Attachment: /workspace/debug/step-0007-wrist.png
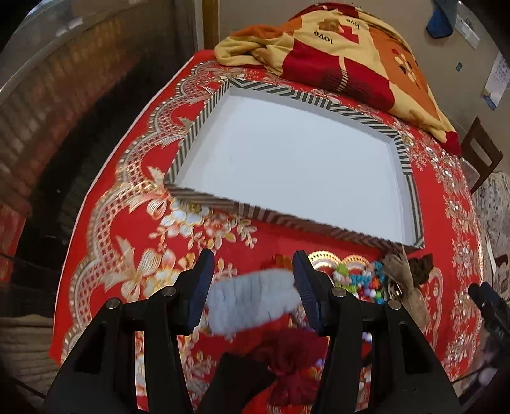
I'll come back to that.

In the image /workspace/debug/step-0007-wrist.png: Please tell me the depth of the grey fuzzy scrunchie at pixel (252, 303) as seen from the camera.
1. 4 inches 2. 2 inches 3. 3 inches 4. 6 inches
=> 4. 6 inches
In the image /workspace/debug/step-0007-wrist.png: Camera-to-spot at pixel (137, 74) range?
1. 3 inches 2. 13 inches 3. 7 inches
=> 2. 13 inches
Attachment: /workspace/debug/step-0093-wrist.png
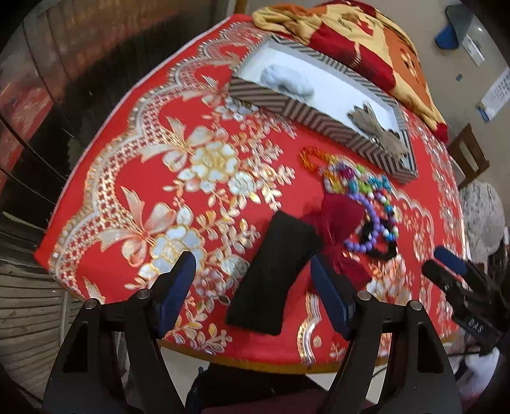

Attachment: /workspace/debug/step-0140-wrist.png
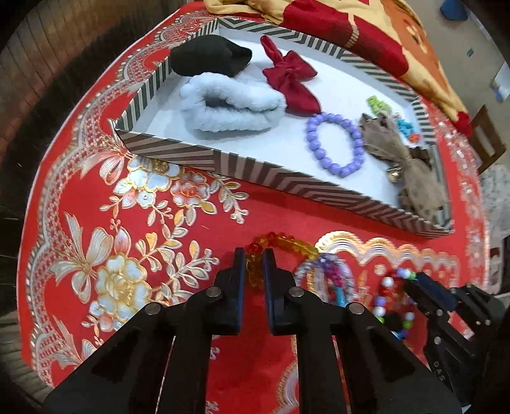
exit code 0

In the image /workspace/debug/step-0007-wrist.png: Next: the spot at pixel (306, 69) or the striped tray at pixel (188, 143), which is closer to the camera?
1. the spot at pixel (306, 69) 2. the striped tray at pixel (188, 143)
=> 2. the striped tray at pixel (188, 143)
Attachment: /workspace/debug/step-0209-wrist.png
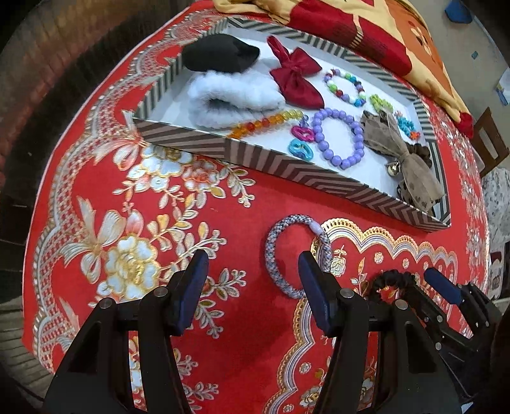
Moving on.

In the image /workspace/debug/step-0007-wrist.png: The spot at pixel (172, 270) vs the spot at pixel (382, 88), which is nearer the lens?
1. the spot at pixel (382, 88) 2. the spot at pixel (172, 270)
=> 2. the spot at pixel (172, 270)
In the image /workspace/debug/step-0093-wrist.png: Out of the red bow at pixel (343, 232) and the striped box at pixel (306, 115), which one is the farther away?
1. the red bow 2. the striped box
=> 2. the striped box
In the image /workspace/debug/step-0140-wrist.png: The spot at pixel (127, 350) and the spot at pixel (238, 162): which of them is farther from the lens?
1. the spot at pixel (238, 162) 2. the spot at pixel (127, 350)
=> 1. the spot at pixel (238, 162)
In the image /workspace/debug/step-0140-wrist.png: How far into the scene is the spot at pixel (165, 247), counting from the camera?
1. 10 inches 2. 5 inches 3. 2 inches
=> 2. 5 inches
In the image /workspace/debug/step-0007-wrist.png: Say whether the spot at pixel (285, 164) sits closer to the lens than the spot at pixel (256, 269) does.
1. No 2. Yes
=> 1. No
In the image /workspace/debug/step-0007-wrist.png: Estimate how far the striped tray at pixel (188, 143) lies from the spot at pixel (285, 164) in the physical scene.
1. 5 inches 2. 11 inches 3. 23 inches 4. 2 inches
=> 1. 5 inches
